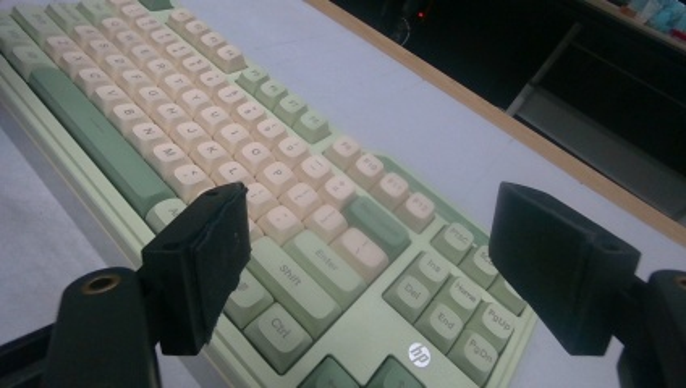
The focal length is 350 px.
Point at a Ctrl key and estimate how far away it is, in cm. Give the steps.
Pixel: (275, 333)
Edge pixels: (261, 316), (296, 358)
Size in the image = √((296 − 261)² + (358 − 316)²) = 55 px
Real size ≈ 2.1 cm
Depth = focal length × real size ÷ size in the image = 350 × 2.1 ÷ 55 = 13.4 cm
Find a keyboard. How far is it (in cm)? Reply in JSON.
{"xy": [372, 303], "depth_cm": 16.1}
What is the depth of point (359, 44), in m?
0.42
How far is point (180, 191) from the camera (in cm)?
16.9
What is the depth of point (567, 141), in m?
1.43
